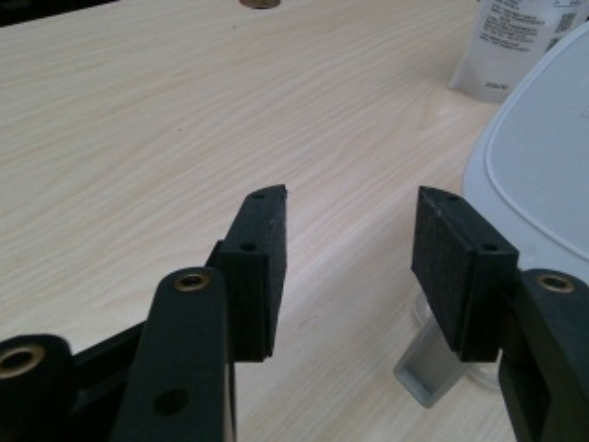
- Hey, which is nearer the camera, the pouch seen at (514, 35) or the point at (339, 315)?
- The point at (339, 315) sits closer.
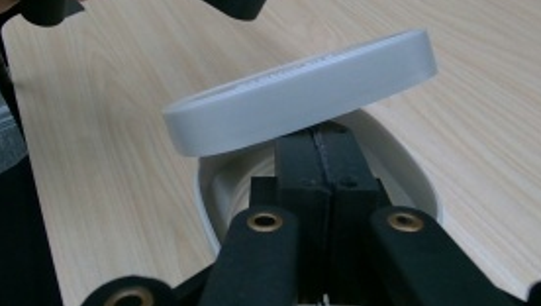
- Hey, which is nearer the camera, the point at (389, 104) or the point at (371, 287)?
- The point at (371, 287) sits closer.
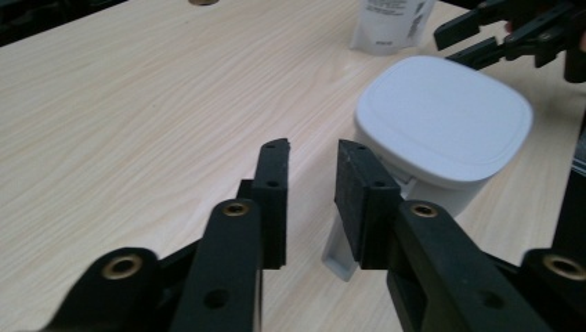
- Hey, which is nearer the camera, the point at (4, 194) or the grey side handle seen at (342, 249)?
- The grey side handle seen at (342, 249) sits closer.
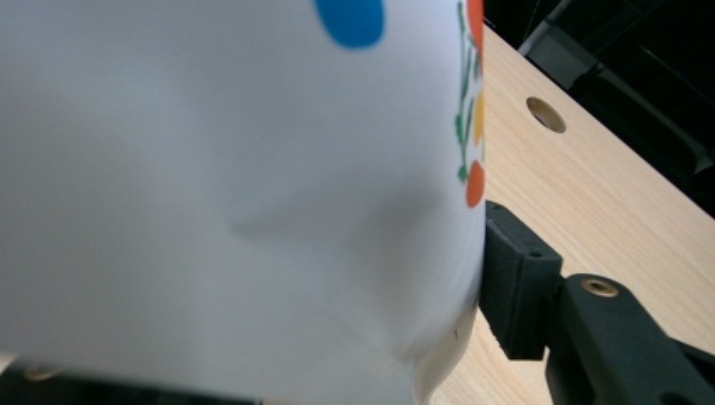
- Hey, which is nearer the camera, the point at (528, 66) or the point at (525, 169)?
- The point at (525, 169) sits closer.
